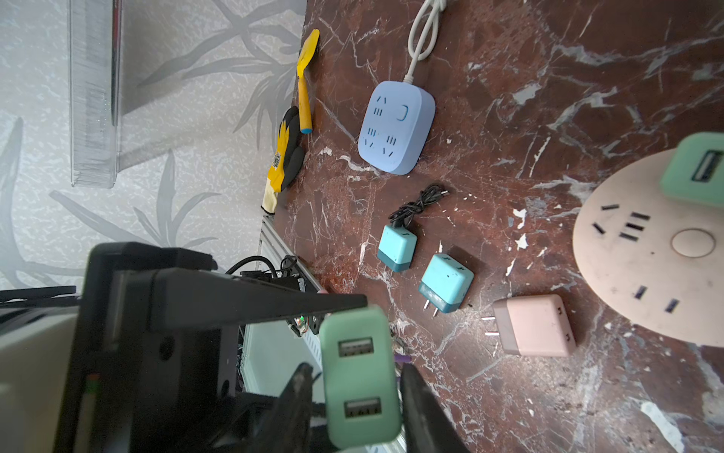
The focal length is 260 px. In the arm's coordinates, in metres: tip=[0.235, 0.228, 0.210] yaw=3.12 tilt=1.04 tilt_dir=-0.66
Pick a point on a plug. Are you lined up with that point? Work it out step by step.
Plug: pixel (361, 376)
Where the gripper would land, going straight down: (349, 374)
Error right in the image ≈ 0.008 m
Error up in the image ≈ 0.002 m
Image right, in the arm's axes = (cos(yaw), sin(yaw)) = (cos(3.12), sin(3.12)) = (-1.000, 0.022)
Image up, in the arm's axes = (-sin(yaw), cos(yaw)) = (-0.022, -1.000)
Move = error right × image right + error up × image up = 0.008 × (-1.000, 0.022) + 0.002 × (-0.022, -1.000) = (-0.008, -0.002) m
Target = tip + move = (0.235, 0.228) + (-0.008, -0.002) = (0.227, 0.226) m
Length of the move = √((-0.008)² + (-0.002)²) = 0.008 m
Lined up (within 0.02 m)? 0.008 < 0.02, so yes
